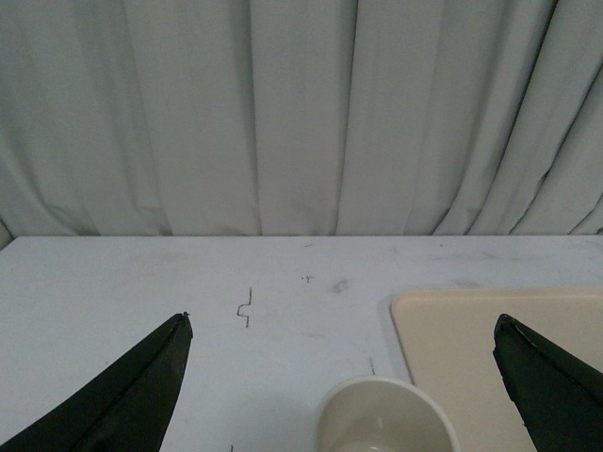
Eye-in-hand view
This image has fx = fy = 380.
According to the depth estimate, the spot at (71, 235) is 61.2 centimetres from the camera.
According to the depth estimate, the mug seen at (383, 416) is 30.1 centimetres from the camera.
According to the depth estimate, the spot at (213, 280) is 51.5 centimetres from the camera.
